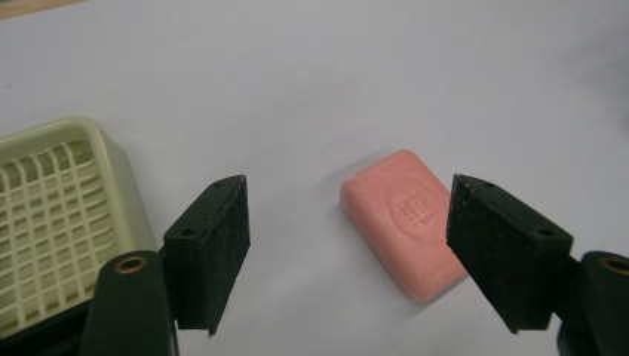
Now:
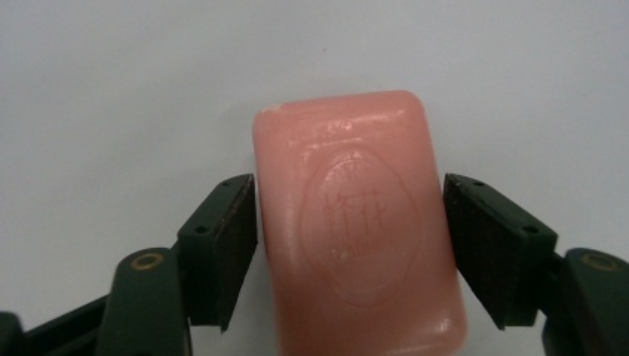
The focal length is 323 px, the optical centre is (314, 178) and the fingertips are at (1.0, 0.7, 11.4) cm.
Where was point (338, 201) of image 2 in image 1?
[404, 203]
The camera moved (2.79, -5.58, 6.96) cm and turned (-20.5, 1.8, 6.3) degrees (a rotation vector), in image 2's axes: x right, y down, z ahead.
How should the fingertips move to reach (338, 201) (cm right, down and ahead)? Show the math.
In image 1: (404, 203)
Lens distortion: small
Corrected for the turn = (404, 203) rotated by (20.5, -1.8, -6.3) degrees = (392, 75)
Shift in y = 75 - 201 = -126 px
Pixels from centre = 75 - 178 = -103 px
Depth = (focal length * move down - pixels from centre * move ahead) / shift = (323 * (-5.58) - (-103) * 6.96) / (-126) = (-1802.34 - (-716.88)) / (-126) = -1085.46 / (-126) = 8.6 cm
Right of the camera = (x - centre x) * depth / focal length = (338 - 314) * 8.6 / 323 = 0.6 cm
Down from the camera = (y - centre y) * depth / focal length = (201 - 178) * 8.6 / 323 = 0.6 cm
Offset = (right, down, depth) - fingertips = (0.6, 0.6, 8.6) - (1.0, 0.7, 11.4) = (-0.4, -0.1, -2.8) cm
Between the fingers? maybe
